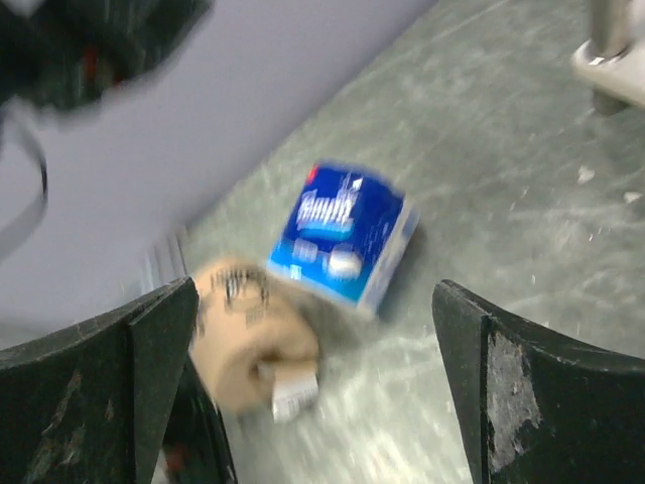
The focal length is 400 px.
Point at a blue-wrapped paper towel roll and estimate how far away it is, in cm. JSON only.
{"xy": [350, 227], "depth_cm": 32.2}
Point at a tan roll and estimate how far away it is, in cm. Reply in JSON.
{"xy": [249, 332], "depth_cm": 33.8}
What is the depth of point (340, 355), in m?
0.388
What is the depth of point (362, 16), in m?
0.519
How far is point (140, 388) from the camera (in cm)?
10.6
